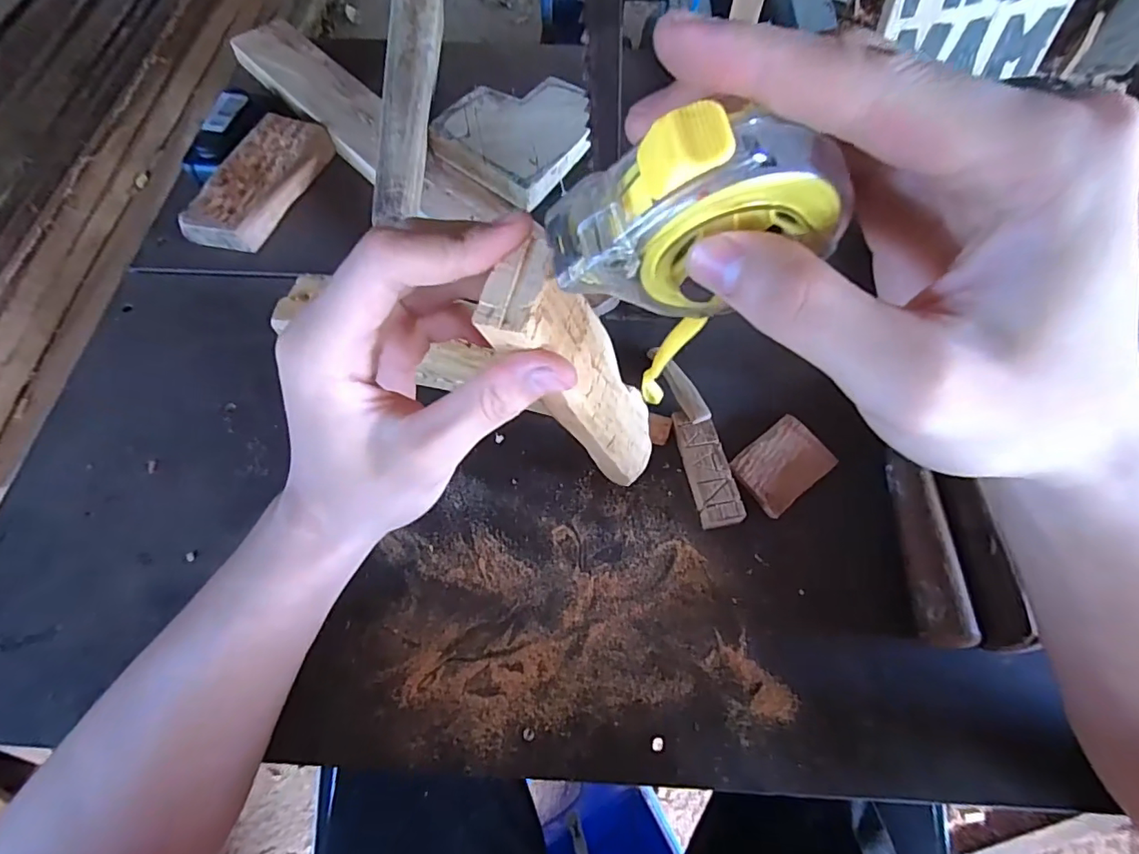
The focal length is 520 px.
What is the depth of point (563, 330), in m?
0.227
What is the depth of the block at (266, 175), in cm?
43.5
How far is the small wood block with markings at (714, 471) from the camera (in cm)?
33.4
